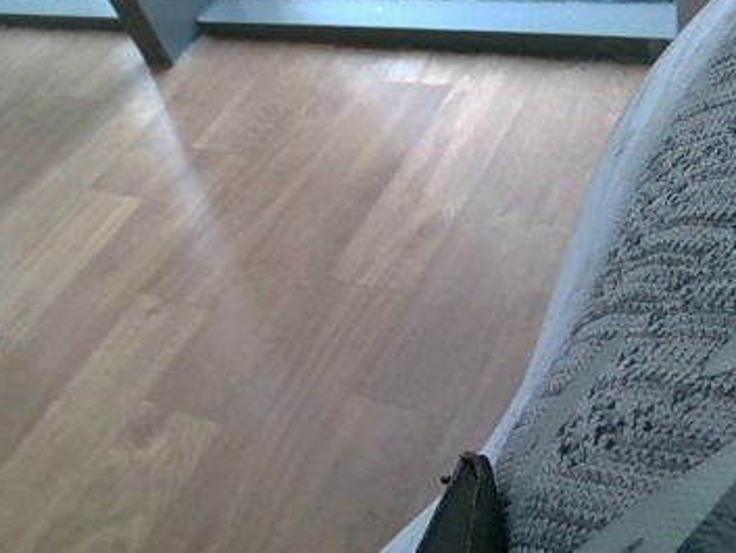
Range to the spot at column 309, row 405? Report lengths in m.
The spot at column 309, row 405 lies at roughly 0.842 m from the camera.
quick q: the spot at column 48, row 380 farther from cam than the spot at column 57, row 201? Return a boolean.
False
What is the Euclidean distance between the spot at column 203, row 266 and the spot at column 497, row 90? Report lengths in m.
The 3D distance between the spot at column 203, row 266 and the spot at column 497, row 90 comes to 0.448 m.
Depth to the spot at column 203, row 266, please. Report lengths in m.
The camera depth at the spot at column 203, row 266 is 1.052 m.
